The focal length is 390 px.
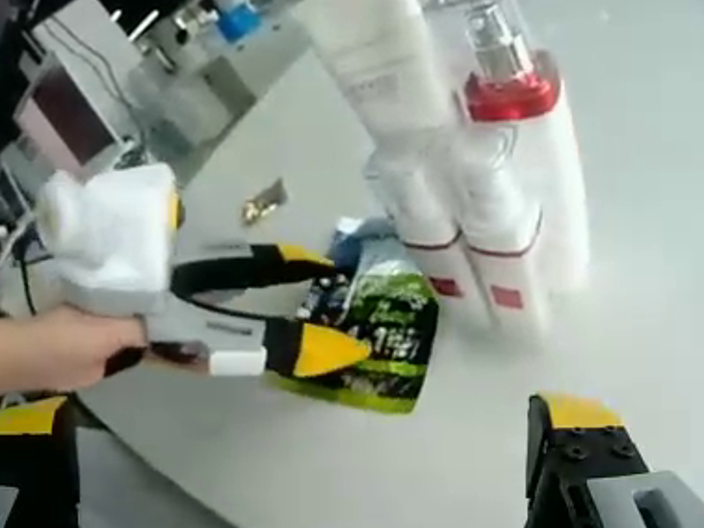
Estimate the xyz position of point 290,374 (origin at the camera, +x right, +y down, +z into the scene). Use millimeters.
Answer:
(-34, 63, 216)

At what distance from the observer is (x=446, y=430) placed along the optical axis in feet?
0.63

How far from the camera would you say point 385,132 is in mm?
170

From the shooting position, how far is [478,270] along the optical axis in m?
0.17

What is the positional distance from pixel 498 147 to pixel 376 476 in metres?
0.17

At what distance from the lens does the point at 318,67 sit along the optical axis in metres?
0.80

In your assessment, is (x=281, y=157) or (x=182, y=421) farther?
(x=281, y=157)

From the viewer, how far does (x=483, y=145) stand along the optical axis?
5.10 inches

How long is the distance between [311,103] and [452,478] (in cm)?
62.2

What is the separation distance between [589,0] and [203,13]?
446.4 cm

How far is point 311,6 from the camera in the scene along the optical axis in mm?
139

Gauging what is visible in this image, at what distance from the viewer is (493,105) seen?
13.3 centimetres

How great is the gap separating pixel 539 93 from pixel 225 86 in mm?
3677

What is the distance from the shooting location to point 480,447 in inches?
6.92

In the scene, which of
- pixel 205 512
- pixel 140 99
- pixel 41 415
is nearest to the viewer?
pixel 41 415

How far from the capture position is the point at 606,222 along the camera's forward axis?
0.704 ft

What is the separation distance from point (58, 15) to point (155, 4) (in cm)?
125.2

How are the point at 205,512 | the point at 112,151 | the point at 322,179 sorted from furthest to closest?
the point at 112,151 > the point at 322,179 > the point at 205,512

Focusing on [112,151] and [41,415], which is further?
[112,151]

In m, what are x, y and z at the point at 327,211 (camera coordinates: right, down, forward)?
(-0.024, -0.052, 0.386)

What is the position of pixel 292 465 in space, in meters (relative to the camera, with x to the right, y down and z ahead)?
(-0.033, 0.125, 0.218)

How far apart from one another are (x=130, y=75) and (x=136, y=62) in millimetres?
337

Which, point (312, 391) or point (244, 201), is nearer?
point (312, 391)
